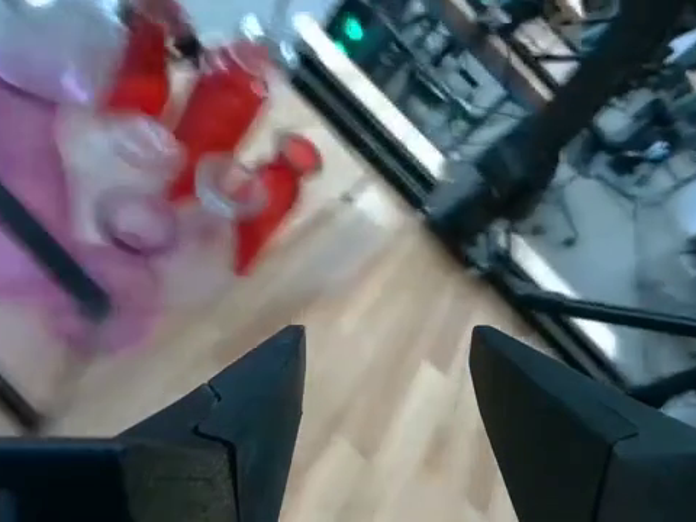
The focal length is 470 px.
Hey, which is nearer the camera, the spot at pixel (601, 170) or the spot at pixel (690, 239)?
the spot at pixel (601, 170)

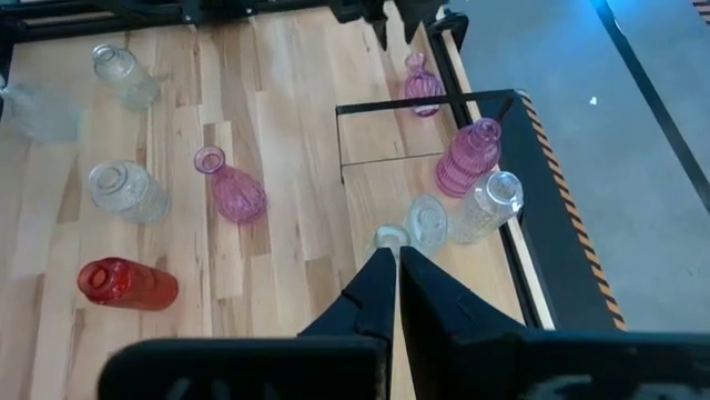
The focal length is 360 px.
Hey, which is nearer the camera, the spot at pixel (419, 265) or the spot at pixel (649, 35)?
the spot at pixel (419, 265)

